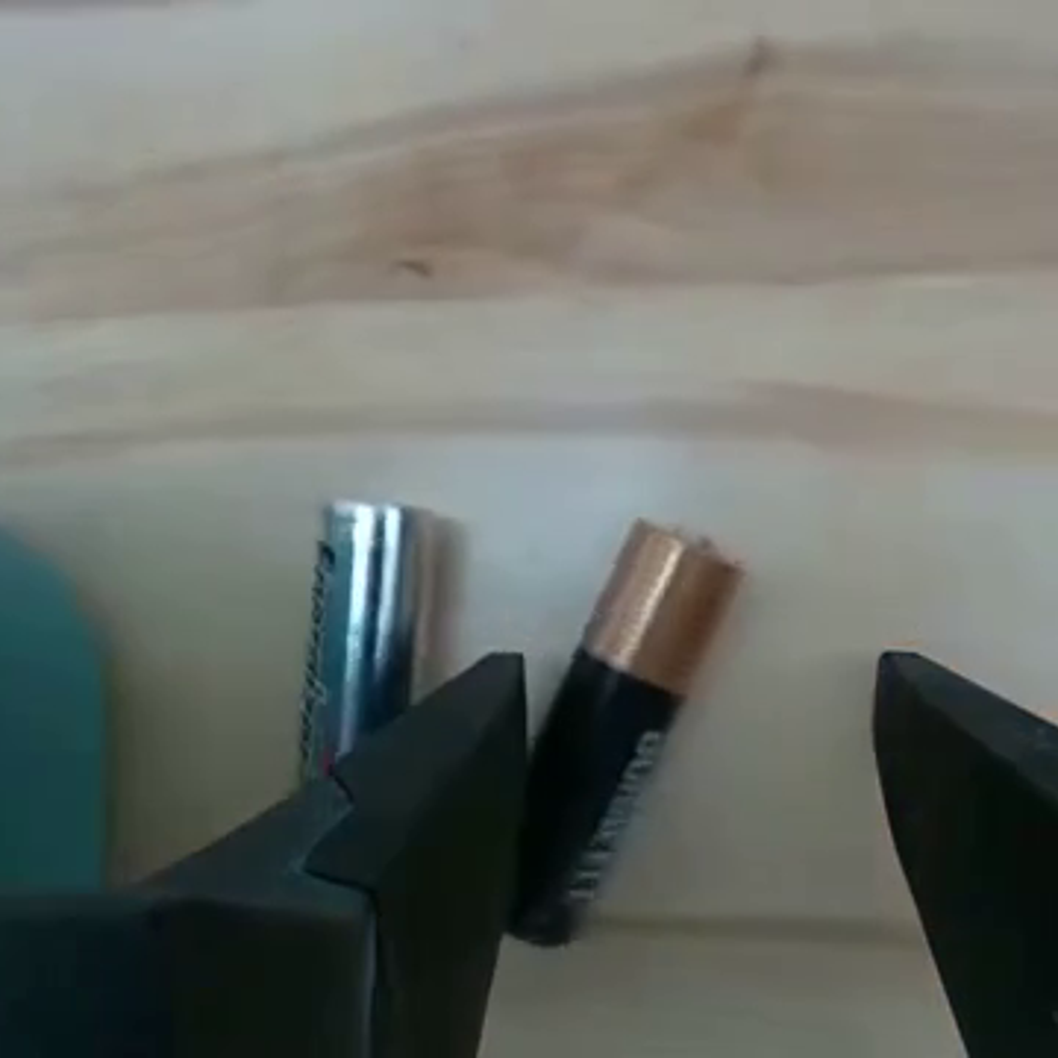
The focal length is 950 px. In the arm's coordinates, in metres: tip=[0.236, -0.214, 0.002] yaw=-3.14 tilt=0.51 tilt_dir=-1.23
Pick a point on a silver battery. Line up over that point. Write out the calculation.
Silver battery: at (380, 539)
Going straight down, the gripper lands at: (700, 696)
Gap right in the picture ≈ -0.037 m
Gap up in the picture ≈ 0.019 m
Picture right, in the arm's axes = (cos(yaw), sin(yaw)) = (cos(-3.14), sin(-3.14)) = (-1.000, -0.002)
Picture up, in the arm's axes = (-sin(yaw), cos(yaw)) = (0.002, -1.000)
Move = gap right × picture right + gap up × picture up = -0.037 × (-1.000, -0.002) + 0.019 × (0.002, -1.000) = (0.037, -0.019) m
Target = tip + move = (0.236, -0.214) + (0.037, -0.019) = (0.273, -0.233) m
Distance to move = √(0.037² + (-0.019)²) = 0.042 m
Lined up already (within 0.02 m)? 0.042 ≥ 0.02, so no
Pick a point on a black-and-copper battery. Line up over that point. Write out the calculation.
Black-and-copper battery: at (668, 592)
Going straight down, the gripper lands at: (700, 696)
Gap right in the picture ≈ -0.003 m
Gap up in the picture ≈ 0.012 m
Picture right, in the arm's axes = (cos(yaw), sin(yaw)) = (cos(-3.14), sin(-3.14)) = (-1.000, -0.002)
Picture up, in the arm's axes = (-sin(yaw), cos(yaw)) = (0.002, -1.000)
Move = gap right × picture right + gap up × picture up = -0.003 × (-1.000, -0.002) + 0.012 × (0.002, -1.000) = (0.003, -0.012) m
Target = tip + move = (0.236, -0.214) + (0.003, -0.012) = (0.239, -0.226) m
Distance to move = √(0.003² + (-0.012)²) = 0.012 m
Lined up already (within 0.02 m)? 0.012 < 0.02, so yes
